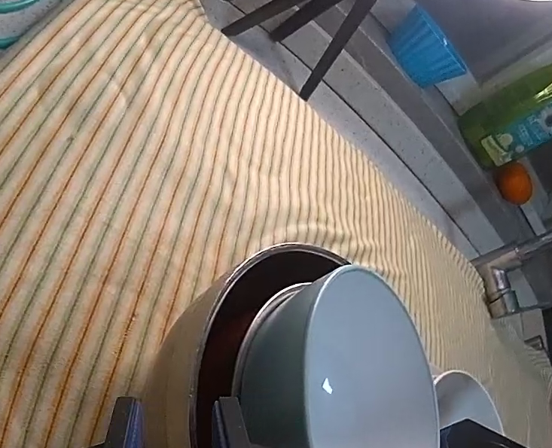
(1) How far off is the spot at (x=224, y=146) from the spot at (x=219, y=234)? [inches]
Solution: About 2.8 inches, straight-line.
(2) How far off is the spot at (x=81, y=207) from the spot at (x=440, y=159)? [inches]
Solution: About 22.1 inches, straight-line.
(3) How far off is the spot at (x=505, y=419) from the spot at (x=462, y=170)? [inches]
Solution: About 14.0 inches, straight-line.
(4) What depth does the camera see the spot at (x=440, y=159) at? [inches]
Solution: It's 25.5 inches away.
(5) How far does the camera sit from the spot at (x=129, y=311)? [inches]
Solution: 7.9 inches from the camera.
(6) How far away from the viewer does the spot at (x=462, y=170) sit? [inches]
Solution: Around 26.0 inches.
